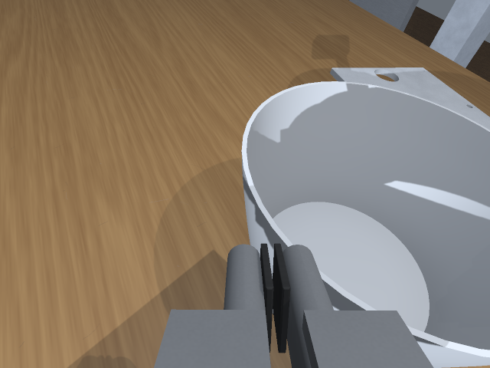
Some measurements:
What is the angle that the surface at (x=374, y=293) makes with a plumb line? 90 deg
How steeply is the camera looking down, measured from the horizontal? 45 deg
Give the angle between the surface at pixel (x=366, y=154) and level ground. 76 deg
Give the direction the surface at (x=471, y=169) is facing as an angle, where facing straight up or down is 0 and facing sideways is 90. 78 deg
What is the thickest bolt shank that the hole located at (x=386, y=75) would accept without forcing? 45 mm
